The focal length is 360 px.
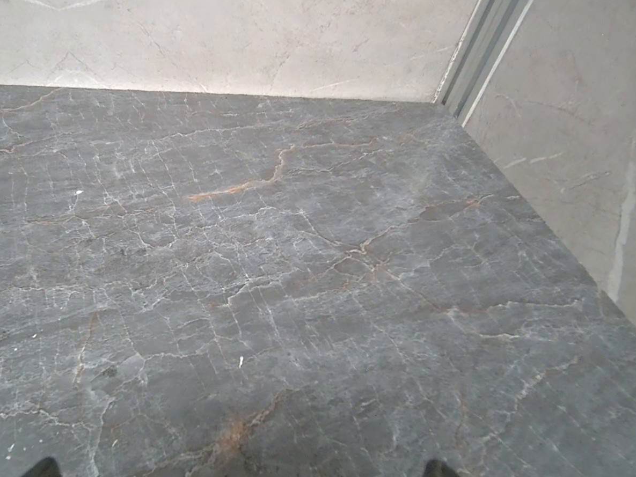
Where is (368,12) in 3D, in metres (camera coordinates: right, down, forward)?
(0.048, -0.225, 0.425)

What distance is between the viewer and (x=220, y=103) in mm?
378

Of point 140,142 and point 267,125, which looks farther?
point 267,125

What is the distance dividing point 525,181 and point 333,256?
261mm

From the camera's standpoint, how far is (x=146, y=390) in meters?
0.166

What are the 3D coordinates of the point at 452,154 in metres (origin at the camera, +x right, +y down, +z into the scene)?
(0.126, -0.076, 0.398)

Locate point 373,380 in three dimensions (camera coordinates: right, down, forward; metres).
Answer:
(0.028, 0.074, 0.204)

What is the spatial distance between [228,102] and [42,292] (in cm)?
26.6

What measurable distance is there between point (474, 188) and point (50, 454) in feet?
1.193

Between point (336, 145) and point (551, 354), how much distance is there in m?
0.228

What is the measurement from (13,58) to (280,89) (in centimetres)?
29.1

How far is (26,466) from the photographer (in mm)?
129

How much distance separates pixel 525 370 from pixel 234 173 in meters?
0.239

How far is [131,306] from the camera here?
19.5 centimetres

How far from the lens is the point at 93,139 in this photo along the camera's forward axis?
293 millimetres

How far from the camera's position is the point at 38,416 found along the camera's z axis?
143 millimetres

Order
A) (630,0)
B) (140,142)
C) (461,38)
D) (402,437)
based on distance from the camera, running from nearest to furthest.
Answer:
(402,437)
(140,142)
(630,0)
(461,38)

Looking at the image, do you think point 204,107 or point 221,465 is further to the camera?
point 204,107

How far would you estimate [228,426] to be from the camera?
0.543ft

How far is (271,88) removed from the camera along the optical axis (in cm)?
44.3

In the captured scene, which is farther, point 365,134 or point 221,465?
point 365,134

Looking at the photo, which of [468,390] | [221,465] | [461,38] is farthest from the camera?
[461,38]

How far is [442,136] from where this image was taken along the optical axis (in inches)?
16.53
